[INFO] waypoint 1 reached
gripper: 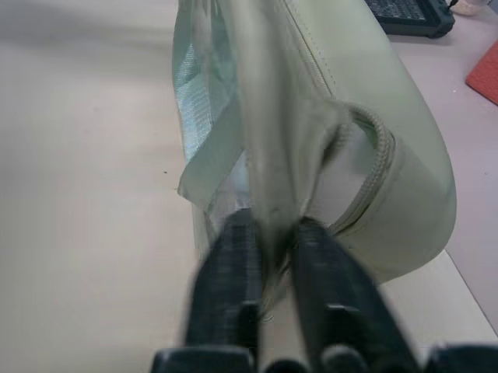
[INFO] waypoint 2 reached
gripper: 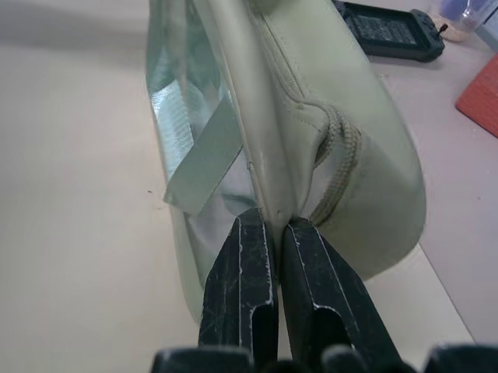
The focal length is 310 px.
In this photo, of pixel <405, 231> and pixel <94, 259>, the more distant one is pixel <94, 259>.
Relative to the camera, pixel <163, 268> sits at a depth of 21.7 cm.
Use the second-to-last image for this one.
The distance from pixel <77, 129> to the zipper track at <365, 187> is 25.3 cm.
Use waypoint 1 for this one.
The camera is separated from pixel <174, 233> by 23.4 cm.
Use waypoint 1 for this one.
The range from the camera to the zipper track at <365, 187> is 9.0 cm.
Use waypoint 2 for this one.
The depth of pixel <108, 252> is 21.4 cm.
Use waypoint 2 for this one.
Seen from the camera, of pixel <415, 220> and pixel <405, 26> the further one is pixel <405, 26>.
